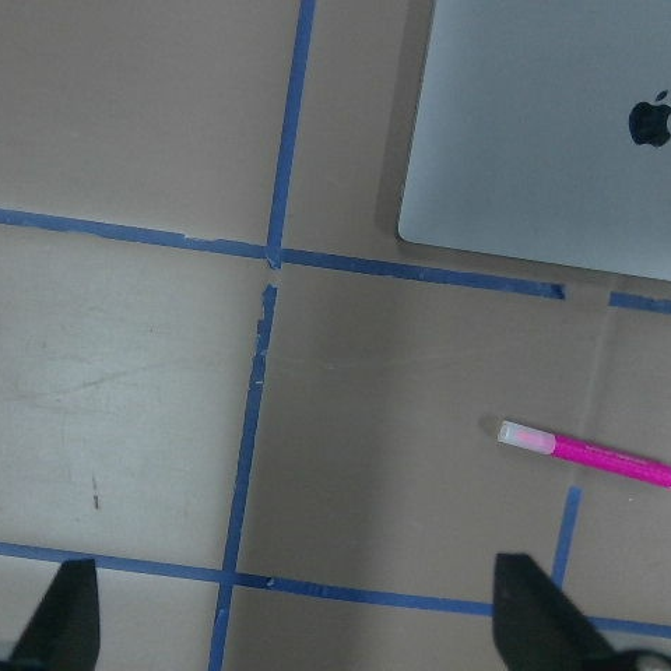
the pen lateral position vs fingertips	right 21 centimeters
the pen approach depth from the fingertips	29 centimeters
